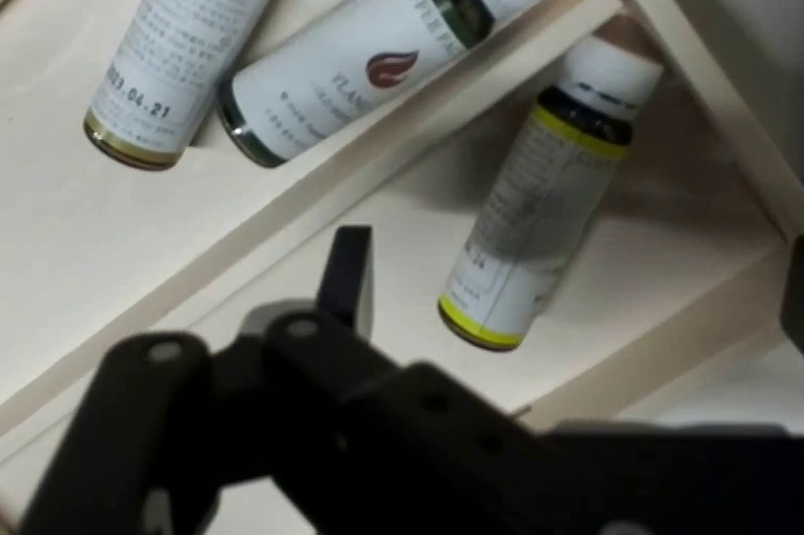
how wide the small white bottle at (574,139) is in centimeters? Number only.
2.3

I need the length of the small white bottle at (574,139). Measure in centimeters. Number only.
7.7

